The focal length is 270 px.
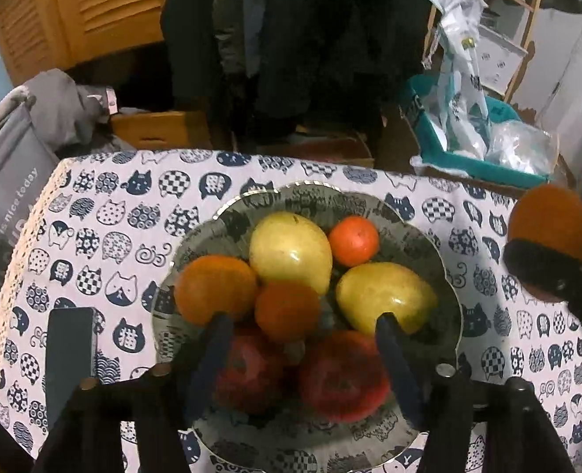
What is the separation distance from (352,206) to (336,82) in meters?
0.359

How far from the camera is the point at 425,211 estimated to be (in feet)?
0.924

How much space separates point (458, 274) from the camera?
0.753 ft

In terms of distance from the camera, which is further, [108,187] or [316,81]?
[316,81]

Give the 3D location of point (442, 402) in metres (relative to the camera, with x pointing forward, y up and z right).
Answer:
(0.057, -0.047, 0.043)

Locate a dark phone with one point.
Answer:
(70, 354)

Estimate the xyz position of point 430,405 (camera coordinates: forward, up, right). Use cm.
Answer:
(5.9, -4.8, 4.0)

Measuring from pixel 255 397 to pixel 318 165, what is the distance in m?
0.245

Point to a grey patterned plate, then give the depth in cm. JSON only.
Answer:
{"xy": [392, 442], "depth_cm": 17.0}

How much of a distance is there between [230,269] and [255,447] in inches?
5.99

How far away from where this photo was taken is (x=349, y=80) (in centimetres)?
46.6

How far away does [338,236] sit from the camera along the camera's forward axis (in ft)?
0.730

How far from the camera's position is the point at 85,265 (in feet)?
0.813

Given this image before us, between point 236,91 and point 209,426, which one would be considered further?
point 236,91

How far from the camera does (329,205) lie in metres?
0.276

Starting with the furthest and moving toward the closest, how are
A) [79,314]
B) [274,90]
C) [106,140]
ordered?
1. [106,140]
2. [274,90]
3. [79,314]

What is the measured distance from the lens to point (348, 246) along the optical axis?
0.219 meters

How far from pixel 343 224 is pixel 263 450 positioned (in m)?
0.207

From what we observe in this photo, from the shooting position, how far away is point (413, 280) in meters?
0.187
